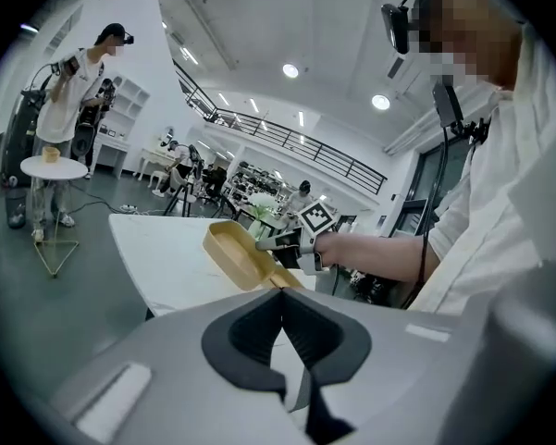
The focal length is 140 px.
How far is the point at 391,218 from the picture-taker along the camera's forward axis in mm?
3068

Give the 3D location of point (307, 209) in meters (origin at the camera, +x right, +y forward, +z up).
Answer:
(0.066, 0.307, 0.029)

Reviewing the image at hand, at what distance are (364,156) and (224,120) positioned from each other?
5.530 metres

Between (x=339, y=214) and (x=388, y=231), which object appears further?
(x=339, y=214)

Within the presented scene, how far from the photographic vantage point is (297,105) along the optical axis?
4167 millimetres

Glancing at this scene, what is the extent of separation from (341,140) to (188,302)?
18.068ft

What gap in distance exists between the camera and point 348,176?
4235mm

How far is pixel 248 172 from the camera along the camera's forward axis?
16.032ft

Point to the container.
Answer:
(231, 255)

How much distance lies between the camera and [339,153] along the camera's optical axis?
417.0 cm

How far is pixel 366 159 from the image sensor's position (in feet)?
13.254

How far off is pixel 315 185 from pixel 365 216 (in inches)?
80.10

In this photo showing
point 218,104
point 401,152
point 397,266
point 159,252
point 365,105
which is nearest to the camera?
point 397,266

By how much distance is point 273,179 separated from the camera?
15.868 feet

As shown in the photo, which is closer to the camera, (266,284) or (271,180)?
(266,284)

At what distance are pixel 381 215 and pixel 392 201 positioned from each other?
503 mm

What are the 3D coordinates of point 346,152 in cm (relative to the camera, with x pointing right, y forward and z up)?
(232.1, 415.7, 240.0)

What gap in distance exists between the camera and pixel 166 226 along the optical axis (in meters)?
0.474
